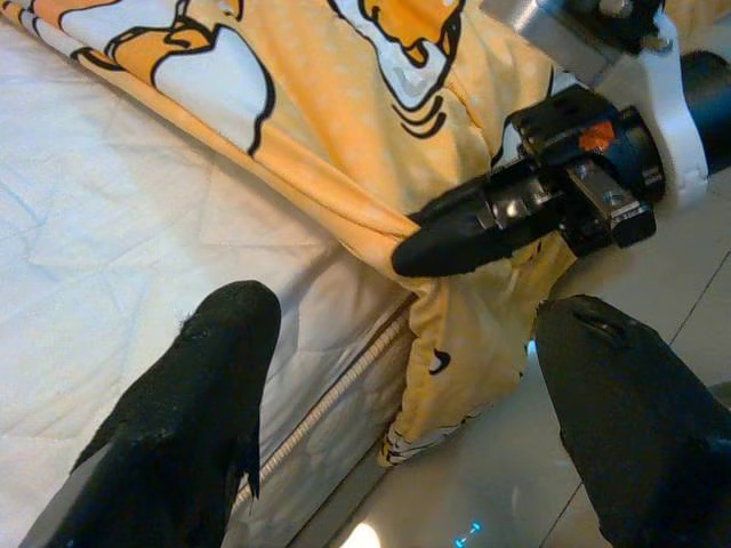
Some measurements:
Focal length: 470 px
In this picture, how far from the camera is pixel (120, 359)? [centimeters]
It's 28.7 cm away.
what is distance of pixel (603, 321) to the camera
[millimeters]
Approximately 82 mm.
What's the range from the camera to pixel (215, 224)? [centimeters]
Pixel (215, 224) sits about 32.6 cm away.
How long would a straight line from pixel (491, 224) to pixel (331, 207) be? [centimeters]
That's roughly 7.4 cm.
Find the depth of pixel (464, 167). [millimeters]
323 mm, roughly.
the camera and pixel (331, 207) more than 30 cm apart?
No
